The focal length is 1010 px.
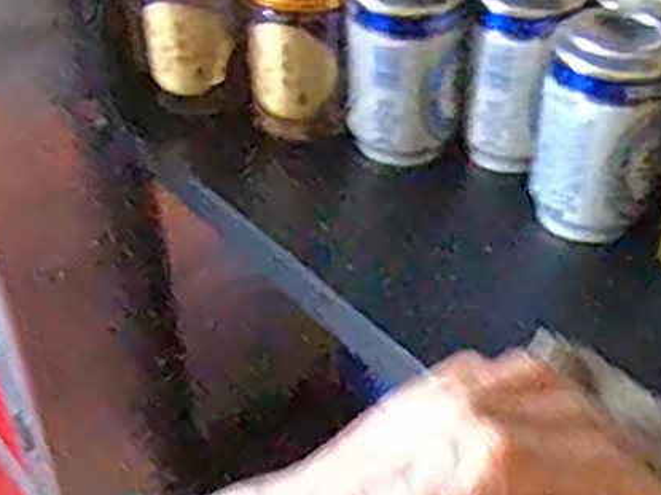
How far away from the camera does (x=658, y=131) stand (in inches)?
19.56

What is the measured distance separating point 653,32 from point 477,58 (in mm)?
102

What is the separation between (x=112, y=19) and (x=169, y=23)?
5.9 cm

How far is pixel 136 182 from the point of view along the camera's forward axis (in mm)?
735

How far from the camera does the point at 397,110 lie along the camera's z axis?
56.8 centimetres

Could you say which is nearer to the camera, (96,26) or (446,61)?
(446,61)

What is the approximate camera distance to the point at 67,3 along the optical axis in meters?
0.632

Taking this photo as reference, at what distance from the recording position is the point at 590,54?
0.487m

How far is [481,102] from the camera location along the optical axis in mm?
568

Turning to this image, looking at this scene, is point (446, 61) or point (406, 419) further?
point (446, 61)

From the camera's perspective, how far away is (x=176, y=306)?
803 millimetres

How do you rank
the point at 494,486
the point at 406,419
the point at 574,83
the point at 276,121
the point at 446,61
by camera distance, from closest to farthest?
the point at 494,486 < the point at 406,419 < the point at 574,83 < the point at 446,61 < the point at 276,121

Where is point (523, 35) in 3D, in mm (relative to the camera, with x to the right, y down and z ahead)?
(103, -114, 536)

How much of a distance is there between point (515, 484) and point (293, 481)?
8.5 cm

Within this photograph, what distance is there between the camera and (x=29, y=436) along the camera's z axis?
80.6 cm

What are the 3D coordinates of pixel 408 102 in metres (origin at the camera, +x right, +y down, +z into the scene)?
(0.044, -0.081, 0.563)

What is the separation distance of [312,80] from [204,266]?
9.57 inches

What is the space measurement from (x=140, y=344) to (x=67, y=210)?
0.135 meters

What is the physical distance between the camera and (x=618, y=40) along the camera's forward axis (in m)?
0.492

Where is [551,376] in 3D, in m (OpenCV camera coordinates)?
(0.089, 0.052, 0.398)

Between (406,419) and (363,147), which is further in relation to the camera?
(363,147)

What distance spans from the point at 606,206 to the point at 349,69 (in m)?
0.163

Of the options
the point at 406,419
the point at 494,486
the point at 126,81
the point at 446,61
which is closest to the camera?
the point at 494,486
